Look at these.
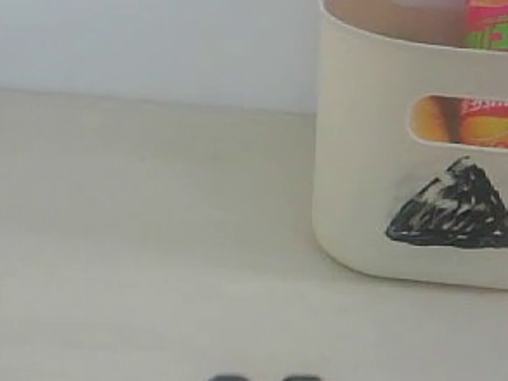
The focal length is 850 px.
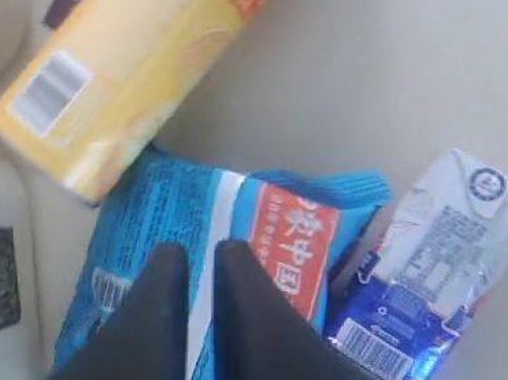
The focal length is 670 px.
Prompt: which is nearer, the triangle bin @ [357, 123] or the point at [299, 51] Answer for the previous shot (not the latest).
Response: triangle bin @ [357, 123]

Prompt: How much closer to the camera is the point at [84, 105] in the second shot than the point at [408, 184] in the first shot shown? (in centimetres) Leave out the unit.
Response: 16

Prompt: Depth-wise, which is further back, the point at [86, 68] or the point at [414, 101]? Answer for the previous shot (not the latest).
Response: point at [86, 68]

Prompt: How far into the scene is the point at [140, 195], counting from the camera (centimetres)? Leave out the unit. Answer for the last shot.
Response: 32

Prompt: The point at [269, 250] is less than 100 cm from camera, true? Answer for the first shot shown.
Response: yes

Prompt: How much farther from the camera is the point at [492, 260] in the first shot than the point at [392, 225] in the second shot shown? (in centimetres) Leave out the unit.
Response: 16

